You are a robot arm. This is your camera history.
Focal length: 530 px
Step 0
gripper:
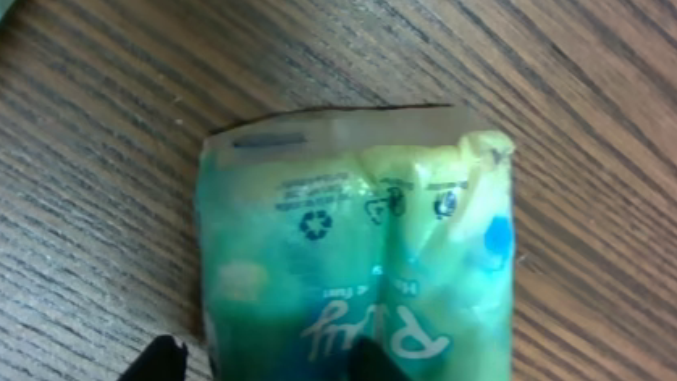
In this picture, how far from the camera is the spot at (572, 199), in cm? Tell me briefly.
About 11.4 centimetres.
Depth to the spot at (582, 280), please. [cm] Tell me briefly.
Maybe 12.0 centimetres.
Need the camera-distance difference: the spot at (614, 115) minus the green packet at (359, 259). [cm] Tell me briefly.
It's 2.7 centimetres deeper.
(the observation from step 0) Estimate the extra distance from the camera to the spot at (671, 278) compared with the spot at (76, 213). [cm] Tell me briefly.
Roughly 3.1 centimetres farther from the camera.
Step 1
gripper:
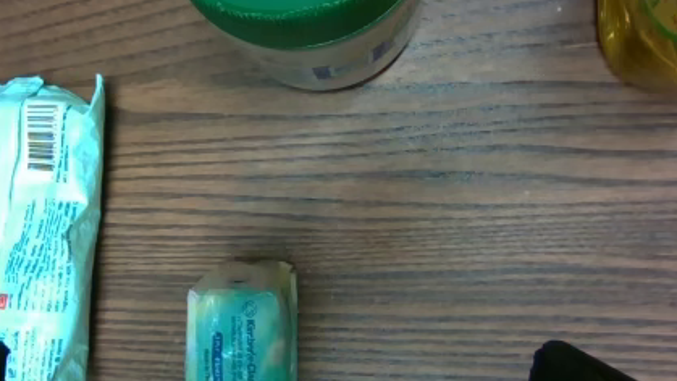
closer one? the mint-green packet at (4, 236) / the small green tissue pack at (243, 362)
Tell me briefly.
Should be the small green tissue pack.
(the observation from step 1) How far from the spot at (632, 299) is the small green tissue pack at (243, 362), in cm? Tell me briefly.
Roughly 12.9 centimetres in a straight line.
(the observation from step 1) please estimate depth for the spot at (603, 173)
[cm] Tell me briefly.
18.2 centimetres or so.
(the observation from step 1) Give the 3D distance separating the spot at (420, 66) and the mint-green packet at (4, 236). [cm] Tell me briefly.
approx 16.0 centimetres
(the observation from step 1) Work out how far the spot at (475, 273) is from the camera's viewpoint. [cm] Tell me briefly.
Roughly 18.5 centimetres from the viewpoint.
